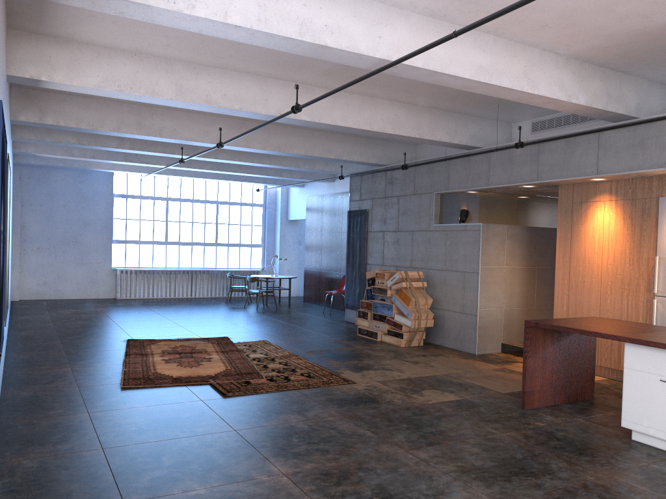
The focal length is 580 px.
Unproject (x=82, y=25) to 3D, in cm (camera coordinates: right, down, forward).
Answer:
(-294, -253, 614)

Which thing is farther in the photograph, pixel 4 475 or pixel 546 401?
pixel 546 401

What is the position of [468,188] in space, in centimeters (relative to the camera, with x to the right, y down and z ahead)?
(185, -122, 961)

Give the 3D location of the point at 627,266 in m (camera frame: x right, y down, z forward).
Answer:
(3.57, 0.06, 7.63)

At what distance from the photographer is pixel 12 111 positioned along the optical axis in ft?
28.8

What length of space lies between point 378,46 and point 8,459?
4622mm

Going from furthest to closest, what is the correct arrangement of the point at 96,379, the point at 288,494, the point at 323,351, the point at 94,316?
the point at 94,316 > the point at 323,351 > the point at 96,379 > the point at 288,494

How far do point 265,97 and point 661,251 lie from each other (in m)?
5.52

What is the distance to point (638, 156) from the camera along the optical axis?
6.98 m

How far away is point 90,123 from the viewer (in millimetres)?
9344

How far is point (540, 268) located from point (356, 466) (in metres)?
6.63

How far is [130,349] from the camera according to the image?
8678mm

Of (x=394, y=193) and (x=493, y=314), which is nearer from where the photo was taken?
(x=493, y=314)

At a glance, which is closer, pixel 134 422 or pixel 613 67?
pixel 134 422

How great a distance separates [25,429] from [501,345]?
23.1ft

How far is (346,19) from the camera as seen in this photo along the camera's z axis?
17.0 feet

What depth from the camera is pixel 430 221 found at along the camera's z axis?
34.4ft

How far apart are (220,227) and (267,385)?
1202 cm

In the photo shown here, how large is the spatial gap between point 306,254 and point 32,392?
11.4 meters

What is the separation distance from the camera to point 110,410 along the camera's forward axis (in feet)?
18.7

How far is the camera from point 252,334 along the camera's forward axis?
10.8m

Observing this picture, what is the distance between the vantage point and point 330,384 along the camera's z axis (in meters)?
7.01

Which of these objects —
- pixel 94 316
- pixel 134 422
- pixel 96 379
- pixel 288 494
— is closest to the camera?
pixel 288 494
